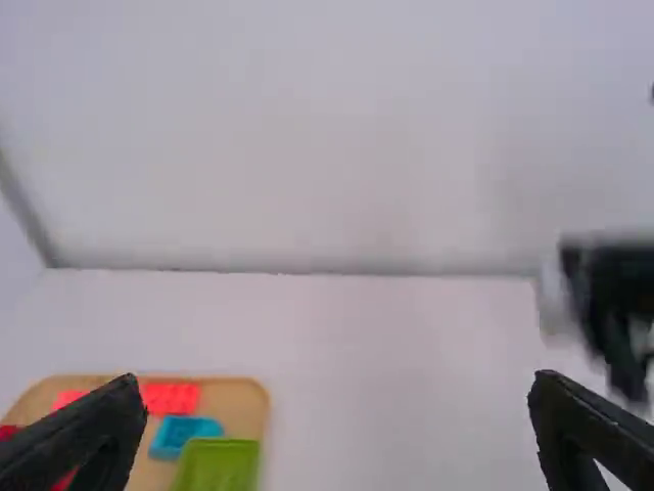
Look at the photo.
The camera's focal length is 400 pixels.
**Is the green block beyond where the jaws end up after a 40 cm advance along their pointing direction? True or false?**
False

**I want to touch the wooden tray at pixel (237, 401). How should I move, in my own frame?**
10.3 cm left, 25.2 cm down, 23.2 cm forward

**Vertical misalignment, gripper frame, to the green block: how much and which way?**
24.0 cm down

**Which direction and how far sideways to align the fingertips with the green block?**
10.3 cm left

